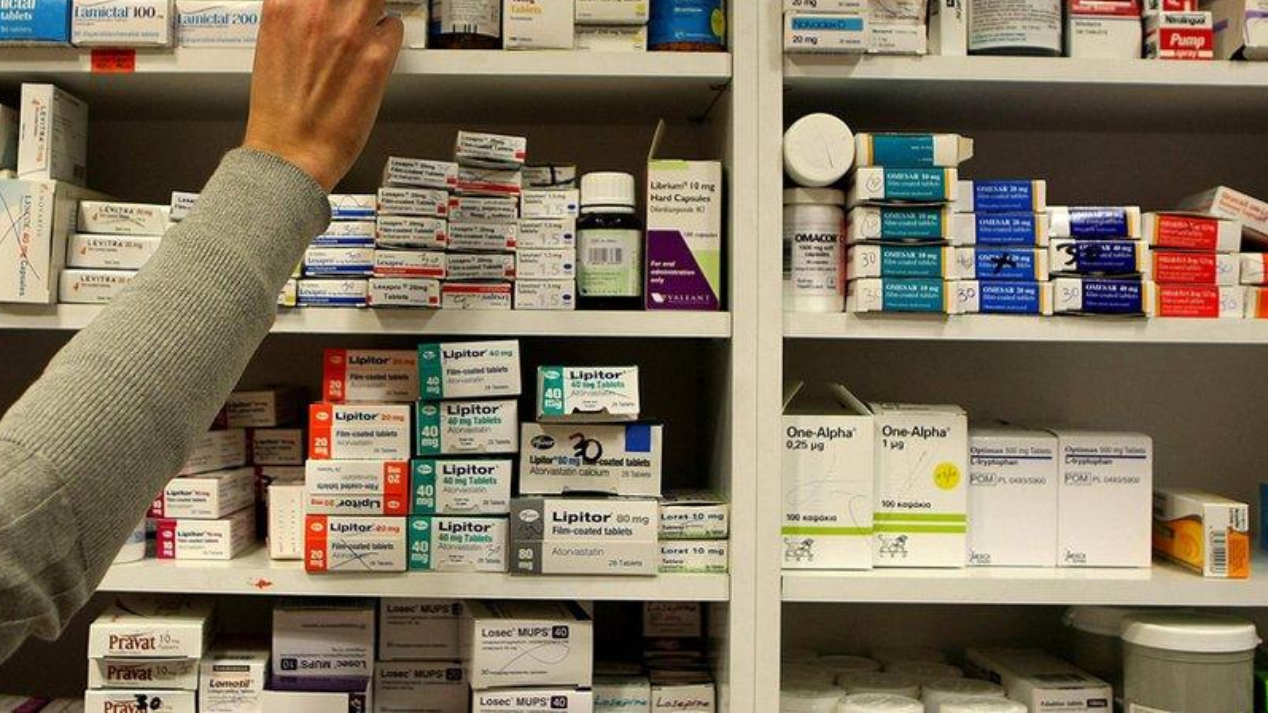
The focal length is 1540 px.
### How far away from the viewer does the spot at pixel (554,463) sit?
45.6 inches

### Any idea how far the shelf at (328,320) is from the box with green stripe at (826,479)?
15.7 inches

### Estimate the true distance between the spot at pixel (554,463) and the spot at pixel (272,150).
19.3 inches

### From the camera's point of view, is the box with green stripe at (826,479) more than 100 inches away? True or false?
false

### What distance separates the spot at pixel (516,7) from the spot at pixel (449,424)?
12.7 inches

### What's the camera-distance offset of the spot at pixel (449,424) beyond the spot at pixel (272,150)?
16.7 inches

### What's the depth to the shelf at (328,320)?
46.1 inches

